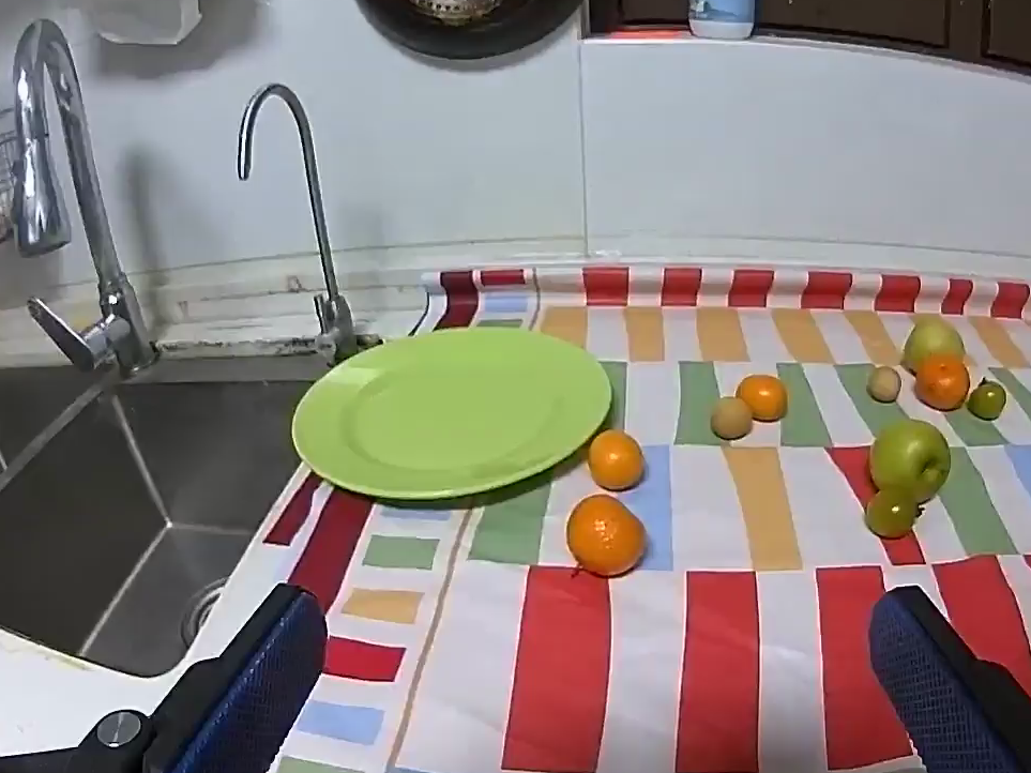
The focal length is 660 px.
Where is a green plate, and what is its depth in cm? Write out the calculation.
Pixel: (446, 412)
Edge pixels: (297, 449), (606, 377)
Size in the image = √((606 - 297)² + (449 - 377)²) = 317 px
Physical size ≈ 21.6 cm
Depth = focal length × physical size / size in the image = 660 × 21.6 / 317 = 45.0 cm
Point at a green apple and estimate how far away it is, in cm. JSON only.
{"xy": [911, 451], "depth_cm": 33.9}
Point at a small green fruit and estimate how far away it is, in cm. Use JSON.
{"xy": [988, 397], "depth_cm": 42.1}
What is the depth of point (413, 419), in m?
0.444
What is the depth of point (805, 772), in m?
0.223
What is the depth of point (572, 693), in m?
0.265
